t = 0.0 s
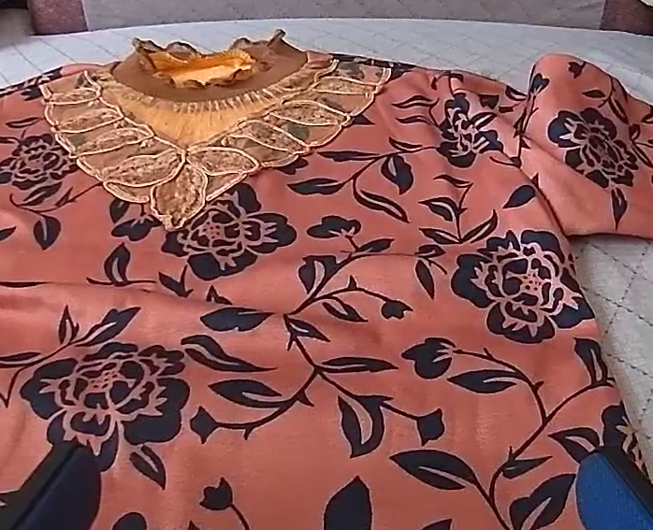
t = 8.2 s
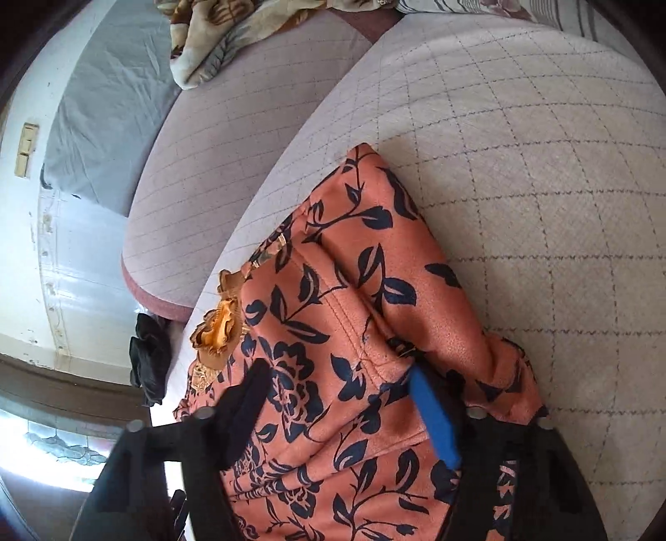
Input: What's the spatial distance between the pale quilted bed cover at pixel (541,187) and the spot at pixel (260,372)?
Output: Approximately 0.167 m.
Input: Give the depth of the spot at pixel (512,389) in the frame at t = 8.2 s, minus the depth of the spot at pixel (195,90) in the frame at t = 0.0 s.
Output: -0.348 m.
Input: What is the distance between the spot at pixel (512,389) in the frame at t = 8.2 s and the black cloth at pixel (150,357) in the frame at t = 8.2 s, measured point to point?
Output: Approximately 0.665 m.
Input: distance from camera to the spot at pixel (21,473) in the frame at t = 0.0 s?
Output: Approximately 0.203 m.
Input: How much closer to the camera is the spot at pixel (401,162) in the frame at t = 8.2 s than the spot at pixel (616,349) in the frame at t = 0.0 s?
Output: 0.100 m.
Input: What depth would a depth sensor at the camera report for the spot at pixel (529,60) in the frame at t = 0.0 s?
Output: Approximately 0.502 m.
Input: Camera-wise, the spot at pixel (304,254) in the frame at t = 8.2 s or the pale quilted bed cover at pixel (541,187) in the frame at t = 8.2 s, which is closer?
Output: The pale quilted bed cover at pixel (541,187) in the frame at t = 8.2 s.
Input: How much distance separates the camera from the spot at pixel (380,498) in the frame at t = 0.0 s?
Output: Approximately 0.201 m.
